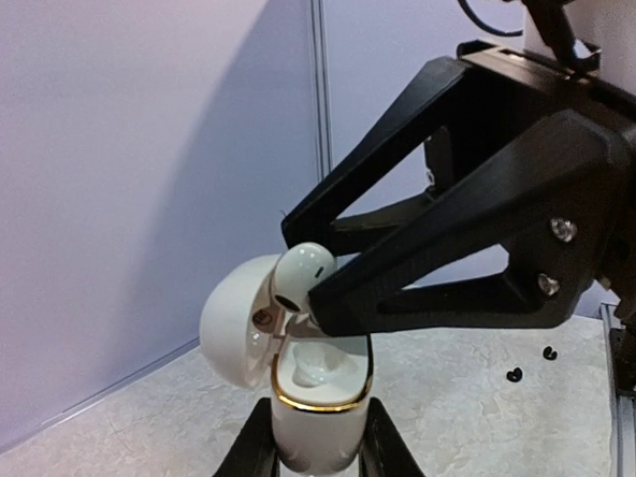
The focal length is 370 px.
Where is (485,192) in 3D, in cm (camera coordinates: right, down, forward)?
(3.6, -1.0, 7.2)

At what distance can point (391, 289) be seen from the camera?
0.08m

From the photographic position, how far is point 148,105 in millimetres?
545

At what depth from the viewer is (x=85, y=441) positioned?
0.41m

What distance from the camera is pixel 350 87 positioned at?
87.2 cm

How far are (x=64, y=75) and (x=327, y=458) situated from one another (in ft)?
1.93

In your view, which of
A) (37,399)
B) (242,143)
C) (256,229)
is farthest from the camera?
(256,229)

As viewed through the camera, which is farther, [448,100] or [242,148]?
[242,148]

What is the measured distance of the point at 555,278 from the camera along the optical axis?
84 mm

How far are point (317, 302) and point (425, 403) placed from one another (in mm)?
486

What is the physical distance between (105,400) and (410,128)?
0.62m

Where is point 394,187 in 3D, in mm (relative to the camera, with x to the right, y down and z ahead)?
(195, -129, 907)

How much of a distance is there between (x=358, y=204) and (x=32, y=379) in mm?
789

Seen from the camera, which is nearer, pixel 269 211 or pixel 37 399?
pixel 37 399

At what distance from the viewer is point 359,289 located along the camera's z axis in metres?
0.08

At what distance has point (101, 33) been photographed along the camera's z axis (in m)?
0.44

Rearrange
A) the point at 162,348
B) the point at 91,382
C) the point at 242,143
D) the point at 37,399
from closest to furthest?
the point at 37,399 < the point at 91,382 < the point at 162,348 < the point at 242,143

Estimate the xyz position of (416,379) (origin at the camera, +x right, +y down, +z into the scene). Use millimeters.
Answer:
(155, 225, 538)

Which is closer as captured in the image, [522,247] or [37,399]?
[522,247]

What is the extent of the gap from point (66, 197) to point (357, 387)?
1.804ft

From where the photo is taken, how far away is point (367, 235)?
11.7 centimetres

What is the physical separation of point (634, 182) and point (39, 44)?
625mm

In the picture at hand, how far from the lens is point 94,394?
51.2 cm
